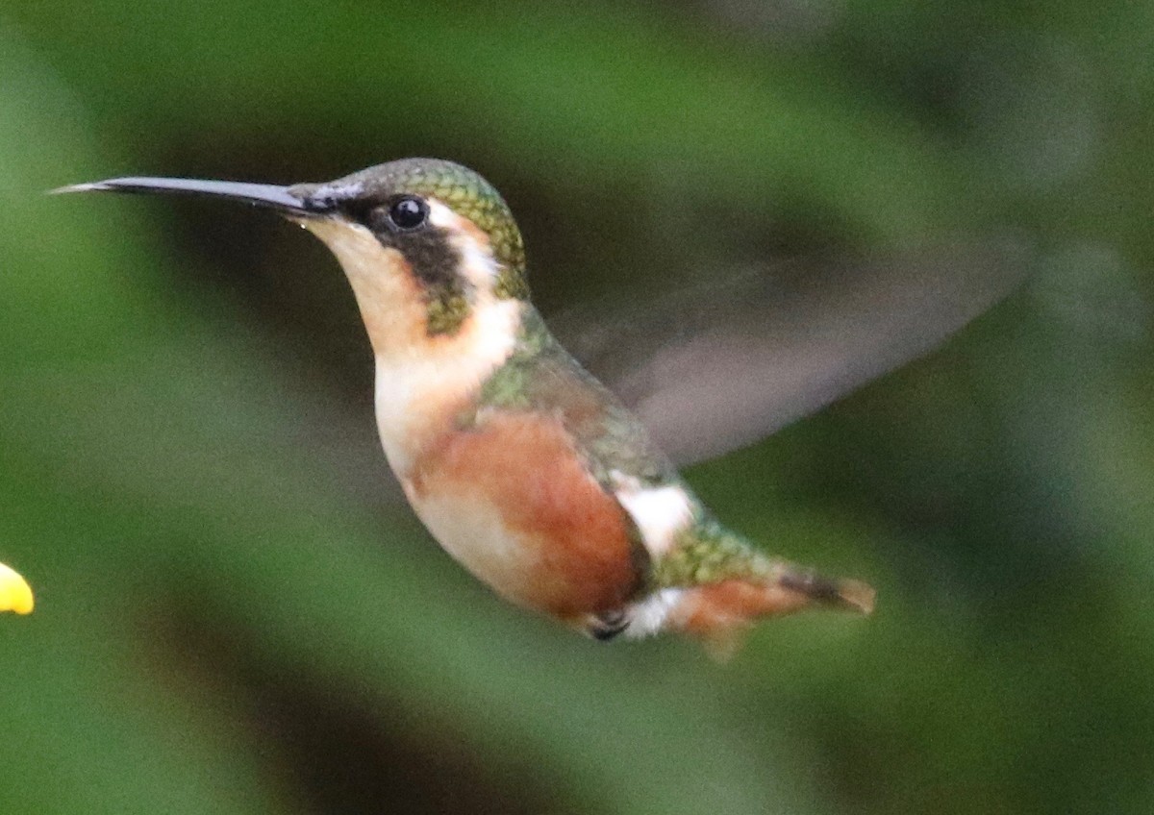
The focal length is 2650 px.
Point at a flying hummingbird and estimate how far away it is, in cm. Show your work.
Position in the image: (521, 415)
Opposite edges: (196, 180), (722, 643)
Span in pixels = √((722 - 196)² + (643 - 180)²) = 701 px
Actual span ≈ 4.8 cm
Depth = focal length × actual span / span in pixels = 2650 × 4.8 / 701 = 18.1 cm
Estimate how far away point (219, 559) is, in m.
0.246
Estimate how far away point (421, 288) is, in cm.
17.5
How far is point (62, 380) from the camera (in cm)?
24.2
